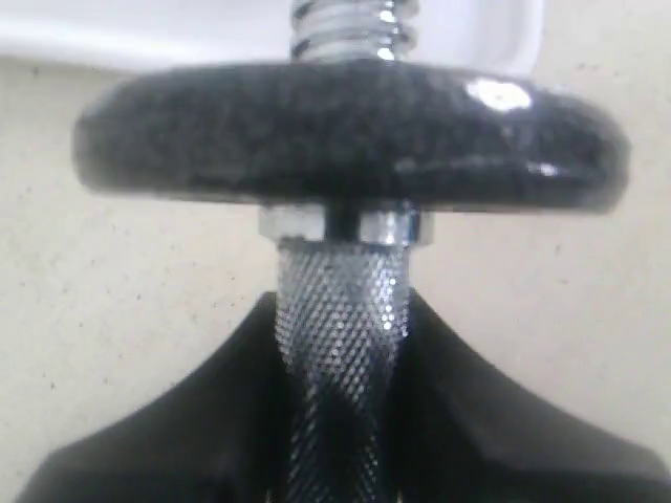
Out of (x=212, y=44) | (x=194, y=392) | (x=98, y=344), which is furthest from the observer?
(x=212, y=44)

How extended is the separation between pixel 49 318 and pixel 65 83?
0.088 metres

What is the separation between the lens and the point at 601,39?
20.6 centimetres

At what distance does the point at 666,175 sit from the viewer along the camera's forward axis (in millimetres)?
192

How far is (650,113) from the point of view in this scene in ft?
0.651

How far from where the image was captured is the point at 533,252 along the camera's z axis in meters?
0.184

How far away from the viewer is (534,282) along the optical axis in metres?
0.181

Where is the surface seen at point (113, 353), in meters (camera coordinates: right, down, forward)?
(-0.073, 0.042, 0.172)

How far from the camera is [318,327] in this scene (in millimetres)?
87

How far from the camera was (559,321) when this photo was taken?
0.581 feet

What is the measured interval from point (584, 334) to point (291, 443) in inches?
4.92

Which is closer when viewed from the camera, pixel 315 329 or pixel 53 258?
pixel 315 329

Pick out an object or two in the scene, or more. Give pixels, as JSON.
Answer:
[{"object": "disc", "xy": [346, 130]}]

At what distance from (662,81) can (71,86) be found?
22.6cm

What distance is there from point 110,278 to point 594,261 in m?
0.169

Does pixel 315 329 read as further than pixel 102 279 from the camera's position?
No

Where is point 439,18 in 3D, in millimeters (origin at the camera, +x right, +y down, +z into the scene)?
(42, -83, 206)

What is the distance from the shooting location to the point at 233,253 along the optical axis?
181 mm
